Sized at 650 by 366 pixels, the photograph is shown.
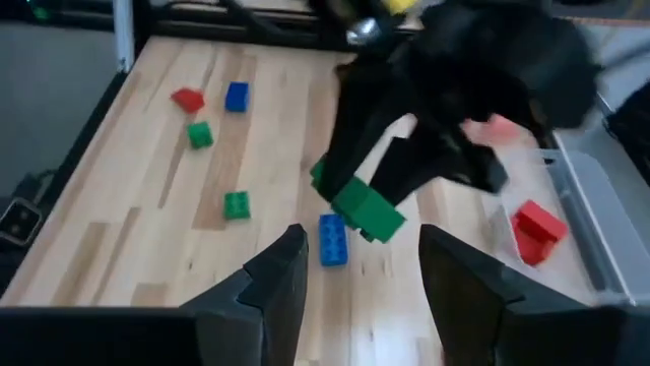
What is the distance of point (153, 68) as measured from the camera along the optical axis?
59.7cm

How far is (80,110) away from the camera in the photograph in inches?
20.78

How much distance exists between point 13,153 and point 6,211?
0.133m

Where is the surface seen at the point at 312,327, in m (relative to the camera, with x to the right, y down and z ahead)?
(-0.020, 0.162, 0.376)

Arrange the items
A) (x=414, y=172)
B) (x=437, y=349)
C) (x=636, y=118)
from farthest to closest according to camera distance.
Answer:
1. (x=636, y=118)
2. (x=437, y=349)
3. (x=414, y=172)

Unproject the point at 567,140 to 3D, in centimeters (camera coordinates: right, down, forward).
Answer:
(132.9, -25.6, 182.4)

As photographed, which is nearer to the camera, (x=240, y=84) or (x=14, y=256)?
(x=14, y=256)

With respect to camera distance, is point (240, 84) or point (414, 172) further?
point (240, 84)

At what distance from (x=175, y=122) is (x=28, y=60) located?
0.319 metres

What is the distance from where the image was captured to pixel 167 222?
434 millimetres

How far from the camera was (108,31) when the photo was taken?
2.120ft

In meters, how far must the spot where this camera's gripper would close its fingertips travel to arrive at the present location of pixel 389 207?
0.097

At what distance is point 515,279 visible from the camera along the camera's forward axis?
68 millimetres

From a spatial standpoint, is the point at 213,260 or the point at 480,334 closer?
the point at 480,334

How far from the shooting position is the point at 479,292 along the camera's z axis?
0.067 meters

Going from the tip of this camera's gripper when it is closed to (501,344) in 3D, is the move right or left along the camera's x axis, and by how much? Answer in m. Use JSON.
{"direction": "right", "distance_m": 0.021}

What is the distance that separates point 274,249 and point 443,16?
0.179 metres

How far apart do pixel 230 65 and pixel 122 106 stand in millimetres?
198

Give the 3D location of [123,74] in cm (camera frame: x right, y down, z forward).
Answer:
(-37.0, -20.0, 58.3)

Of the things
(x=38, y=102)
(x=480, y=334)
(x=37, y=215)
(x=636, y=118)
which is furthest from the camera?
(x=636, y=118)

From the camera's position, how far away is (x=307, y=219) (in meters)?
0.453

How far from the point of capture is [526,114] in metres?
0.172

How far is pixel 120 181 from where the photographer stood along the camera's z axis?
46.2cm

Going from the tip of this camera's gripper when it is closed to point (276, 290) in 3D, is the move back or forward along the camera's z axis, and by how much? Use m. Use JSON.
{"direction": "back", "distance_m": 0.040}

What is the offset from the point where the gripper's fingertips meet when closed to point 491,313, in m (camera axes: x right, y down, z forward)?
(0.021, 0.006, -0.045)

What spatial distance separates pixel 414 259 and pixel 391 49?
0.316m

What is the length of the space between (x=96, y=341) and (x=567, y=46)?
0.196 metres
